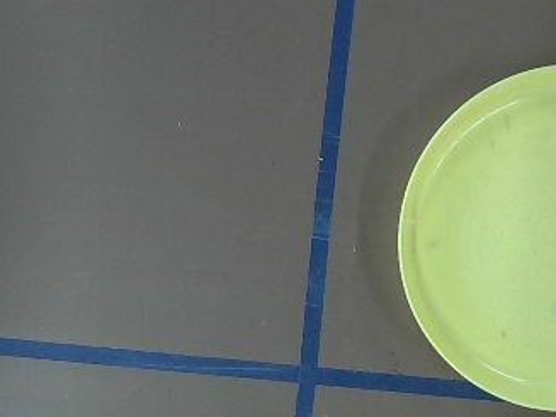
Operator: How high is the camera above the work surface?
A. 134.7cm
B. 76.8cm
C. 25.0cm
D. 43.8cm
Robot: D
